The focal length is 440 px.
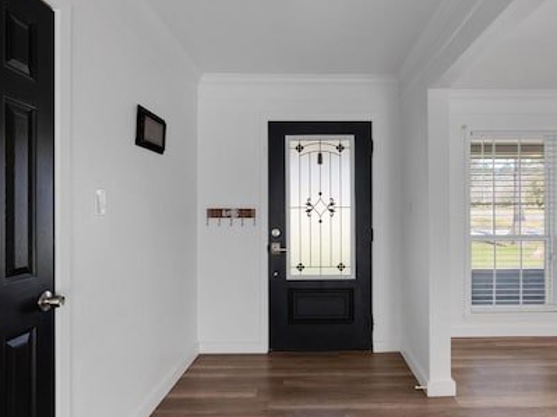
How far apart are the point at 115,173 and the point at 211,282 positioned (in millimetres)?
1891

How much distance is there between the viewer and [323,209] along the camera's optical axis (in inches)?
158

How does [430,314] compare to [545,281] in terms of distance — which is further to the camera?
[545,281]

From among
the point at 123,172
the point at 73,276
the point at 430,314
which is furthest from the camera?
the point at 430,314

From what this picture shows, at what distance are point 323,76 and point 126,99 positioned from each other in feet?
6.35

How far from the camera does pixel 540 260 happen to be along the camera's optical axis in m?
4.33

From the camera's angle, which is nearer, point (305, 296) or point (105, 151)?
point (105, 151)

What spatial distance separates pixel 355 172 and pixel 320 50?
114cm

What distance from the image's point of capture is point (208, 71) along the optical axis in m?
3.96

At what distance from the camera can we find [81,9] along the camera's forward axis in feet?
6.83

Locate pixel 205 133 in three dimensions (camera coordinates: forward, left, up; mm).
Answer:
(4104, 644, 679)

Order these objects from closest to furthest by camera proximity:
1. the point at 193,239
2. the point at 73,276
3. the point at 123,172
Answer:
the point at 73,276 → the point at 123,172 → the point at 193,239

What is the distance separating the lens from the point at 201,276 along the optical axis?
4.07m

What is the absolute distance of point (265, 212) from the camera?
13.2 ft

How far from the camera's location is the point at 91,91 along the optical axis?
216 centimetres

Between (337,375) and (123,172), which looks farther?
(337,375)

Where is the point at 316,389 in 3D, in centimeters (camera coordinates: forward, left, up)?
(312, -28, -131)

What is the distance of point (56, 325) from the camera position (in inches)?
72.9

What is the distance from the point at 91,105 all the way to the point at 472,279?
3.83 meters

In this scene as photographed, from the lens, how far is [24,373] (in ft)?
5.42

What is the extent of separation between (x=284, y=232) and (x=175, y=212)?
1044 millimetres

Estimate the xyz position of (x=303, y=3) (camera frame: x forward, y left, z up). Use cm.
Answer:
(259, -15, 119)

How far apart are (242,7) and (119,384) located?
7.36ft
